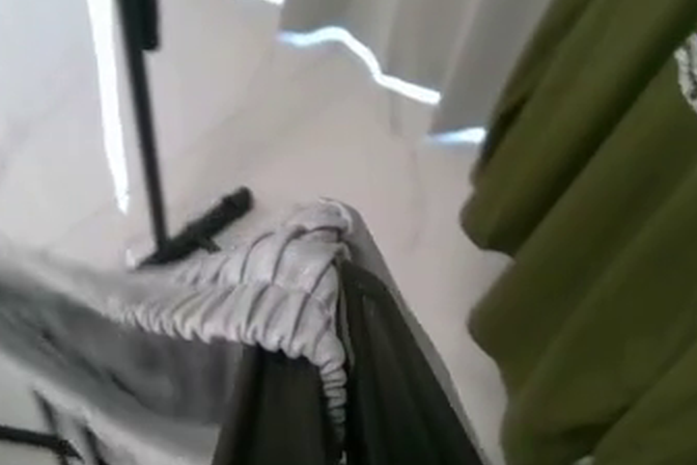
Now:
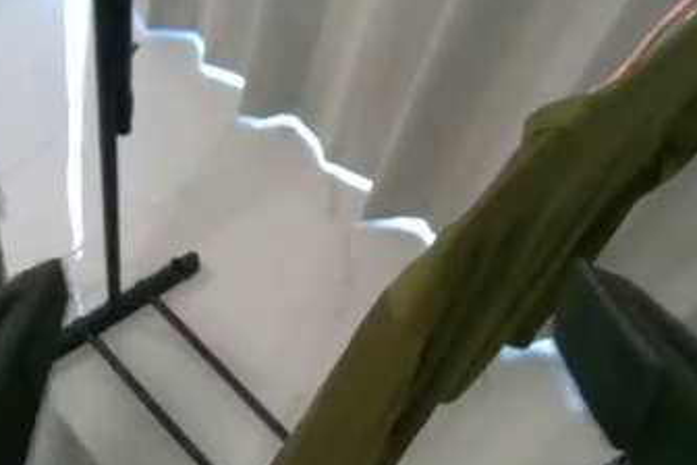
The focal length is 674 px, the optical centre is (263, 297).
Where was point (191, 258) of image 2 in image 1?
[243, 194]
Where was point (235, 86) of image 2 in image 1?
[273, 2]
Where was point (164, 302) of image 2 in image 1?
[218, 244]
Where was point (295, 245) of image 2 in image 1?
[356, 171]
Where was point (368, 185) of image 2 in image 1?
[434, 97]
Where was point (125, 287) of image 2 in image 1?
[174, 232]
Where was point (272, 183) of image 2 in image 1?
[325, 104]
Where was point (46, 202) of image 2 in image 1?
[80, 149]
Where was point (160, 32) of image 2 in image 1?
out of view
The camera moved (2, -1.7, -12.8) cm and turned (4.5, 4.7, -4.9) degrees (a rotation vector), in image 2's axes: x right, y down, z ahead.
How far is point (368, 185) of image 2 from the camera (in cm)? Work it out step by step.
In image 1: (434, 97)
Lens distortion: small
Corrected for the turn = (434, 97) rotated by (-4.5, -4.7, 4.9) degrees = (387, 169)
Parallax in x = 387 - 368 = 19 px
Pixels from centre = 387 - 263 = 124 px
Depth = (focal length · move right - pixels from centre · move ahead) / parallax = (674 · 2 - 124 · (-12.8)) / 19 = (1348 - (-1587.2)) / 19 = 2935.2 / 19 = 154.5 cm
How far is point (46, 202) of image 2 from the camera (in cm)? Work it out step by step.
In image 1: (80, 149)
Lens distortion: small
Corrected for the turn = (80, 149) rotated by (-4.5, -4.7, 4.9) degrees = (34, 183)
Parallax in y = 183 - 202 = -19 px
Pixels from centre = 183 - 297 = -114 px
Depth = (focal length · move down - pixels from centre · move ahead) / parallax = (674 · (-1.7) - (-114) · (-12.8)) / (-19) = (-1145.8 - 1459.2) / (-19) = -2605 / (-19) = 137.1 cm
